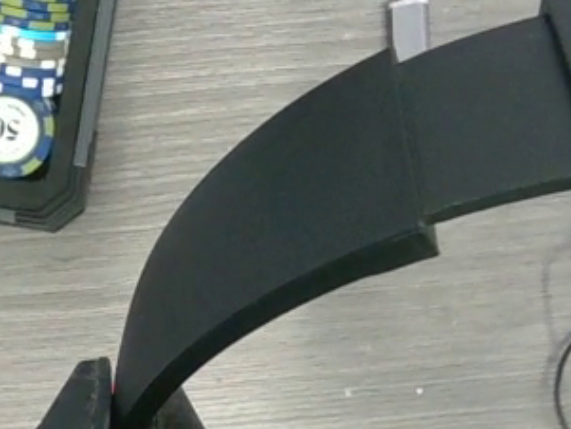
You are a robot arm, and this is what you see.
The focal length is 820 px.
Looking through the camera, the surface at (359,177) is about 8.7 cm away.
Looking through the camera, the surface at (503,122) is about 8.4 cm away.
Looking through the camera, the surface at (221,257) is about 9.5 cm away.
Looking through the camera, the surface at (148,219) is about 38.3 cm away.
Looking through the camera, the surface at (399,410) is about 40.3 cm away.
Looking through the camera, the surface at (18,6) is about 31.2 cm away.
